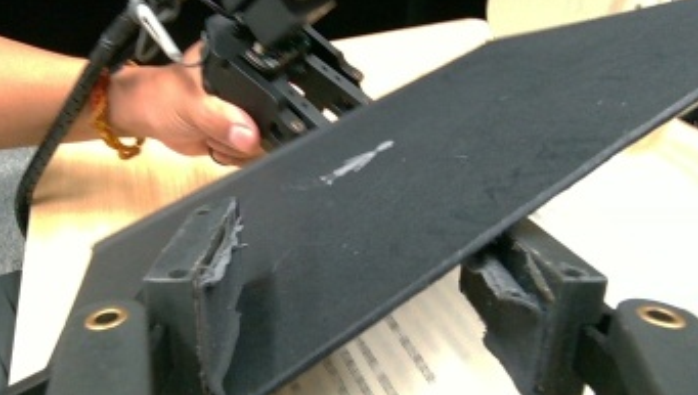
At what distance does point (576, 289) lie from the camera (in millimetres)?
70

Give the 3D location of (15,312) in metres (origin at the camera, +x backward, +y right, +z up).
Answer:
(-0.337, -0.270, -0.093)

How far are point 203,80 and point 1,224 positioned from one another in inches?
55.31

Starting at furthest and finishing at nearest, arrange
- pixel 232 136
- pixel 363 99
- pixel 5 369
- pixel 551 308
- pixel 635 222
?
pixel 635 222 > pixel 5 369 > pixel 363 99 > pixel 232 136 > pixel 551 308

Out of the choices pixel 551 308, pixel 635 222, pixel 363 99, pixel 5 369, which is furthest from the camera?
pixel 635 222

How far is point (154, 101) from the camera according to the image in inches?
11.11

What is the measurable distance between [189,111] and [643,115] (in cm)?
23.3

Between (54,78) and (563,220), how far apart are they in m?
0.386

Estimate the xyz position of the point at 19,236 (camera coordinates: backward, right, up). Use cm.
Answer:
(-121.1, -95.6, -11.3)

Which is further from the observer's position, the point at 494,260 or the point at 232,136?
the point at 232,136

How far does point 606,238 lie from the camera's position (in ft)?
1.115

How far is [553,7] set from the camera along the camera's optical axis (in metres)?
0.322

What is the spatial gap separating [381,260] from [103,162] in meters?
0.371

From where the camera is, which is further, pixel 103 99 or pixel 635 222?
pixel 635 222

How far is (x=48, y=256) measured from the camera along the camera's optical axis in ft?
0.978

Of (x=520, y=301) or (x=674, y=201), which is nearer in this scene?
(x=520, y=301)

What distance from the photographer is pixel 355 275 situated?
0.091m

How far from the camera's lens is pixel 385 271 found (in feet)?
0.288

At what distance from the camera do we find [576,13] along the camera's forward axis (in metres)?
0.319

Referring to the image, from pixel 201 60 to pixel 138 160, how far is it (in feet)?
0.589

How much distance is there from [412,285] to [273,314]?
0.030 meters

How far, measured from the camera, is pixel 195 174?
0.375 m

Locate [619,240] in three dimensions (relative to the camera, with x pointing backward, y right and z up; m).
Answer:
(-0.339, 0.196, -0.032)
